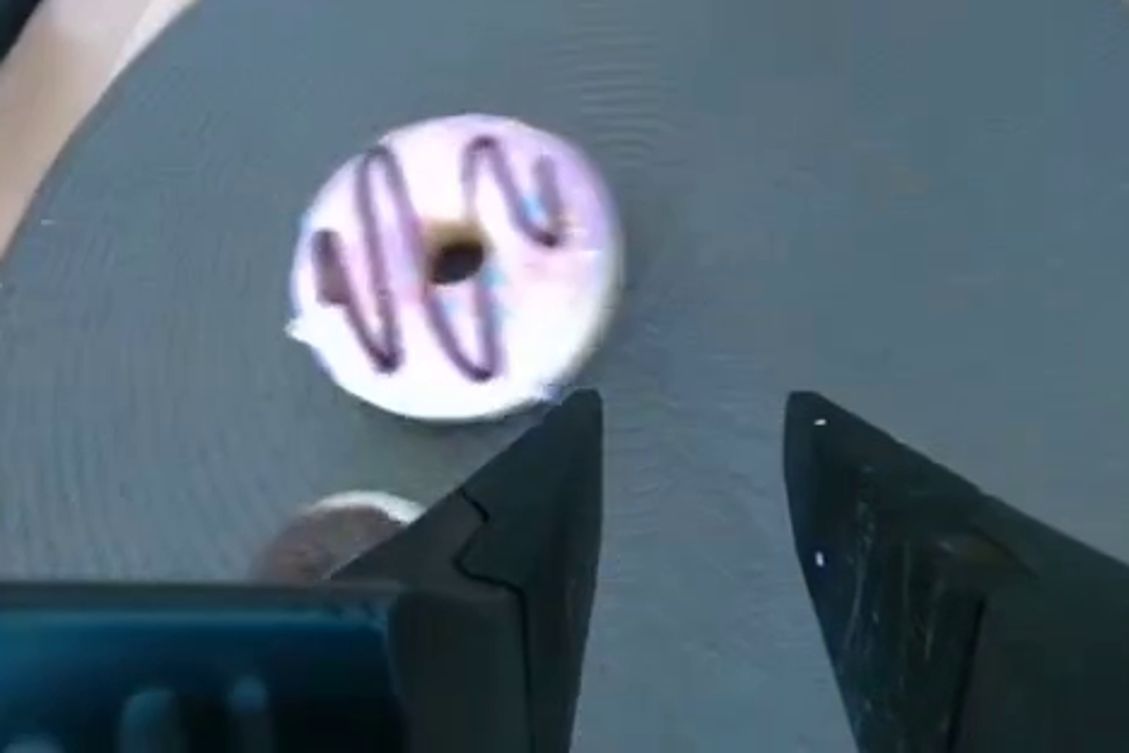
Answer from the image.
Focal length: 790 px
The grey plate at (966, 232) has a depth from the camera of 21.2 cm.
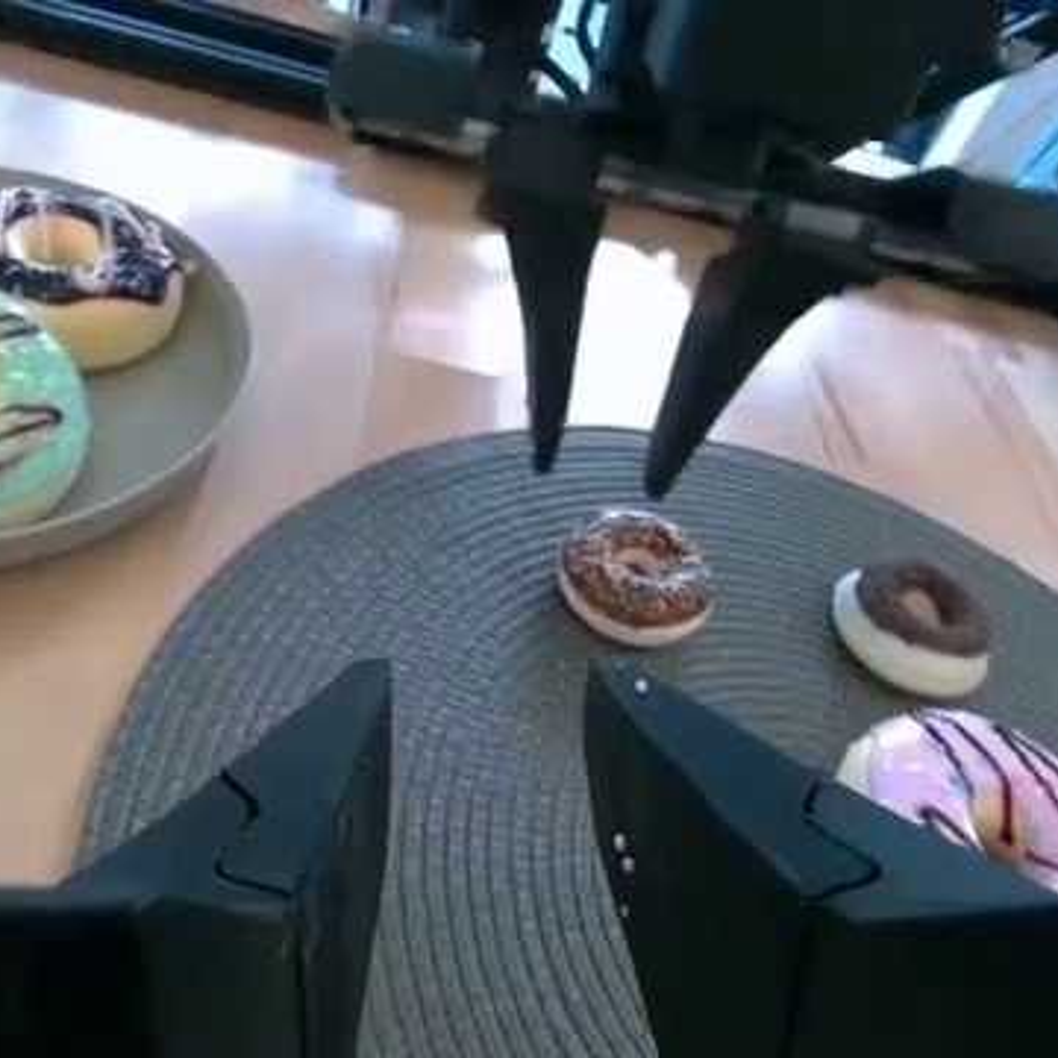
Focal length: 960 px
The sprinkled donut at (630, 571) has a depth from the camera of 28.2 cm.
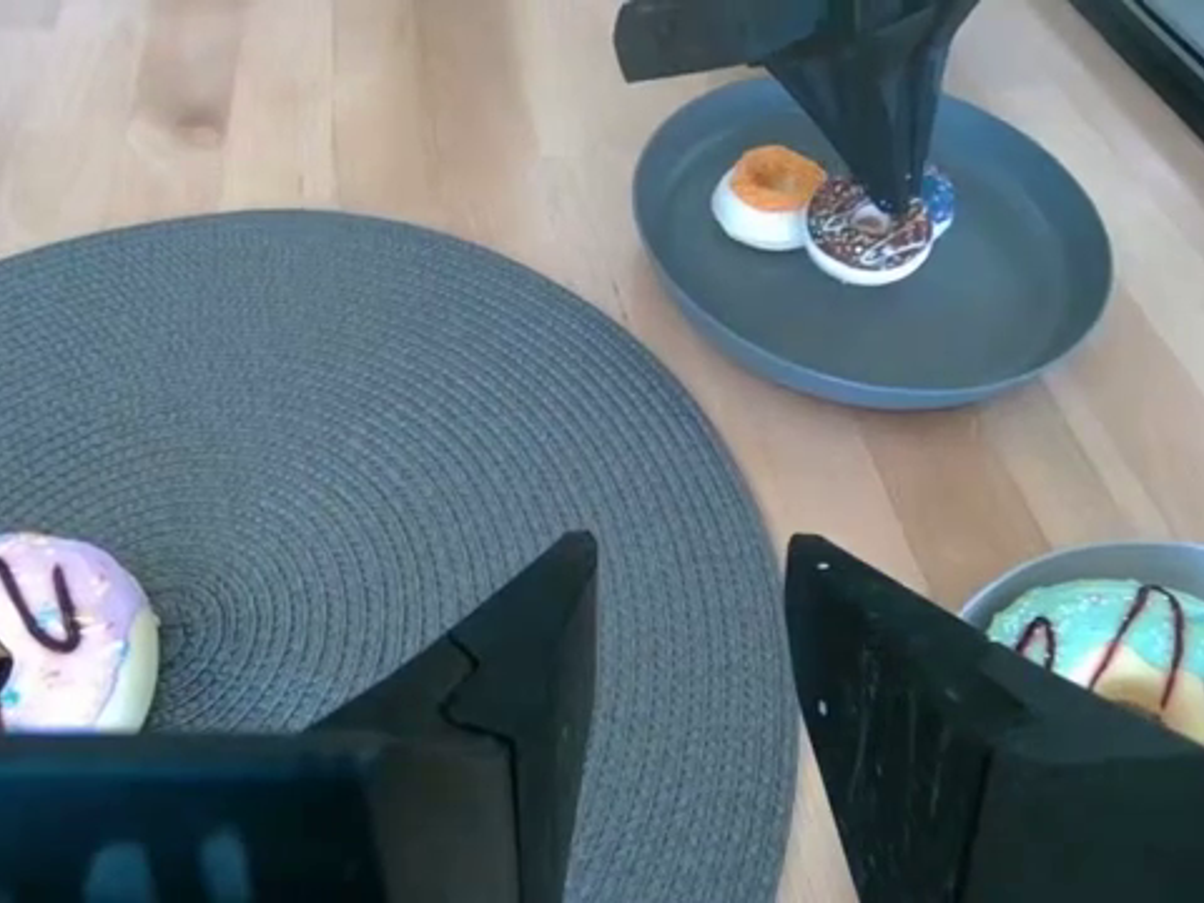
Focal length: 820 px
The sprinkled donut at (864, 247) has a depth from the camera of 31.5 cm.
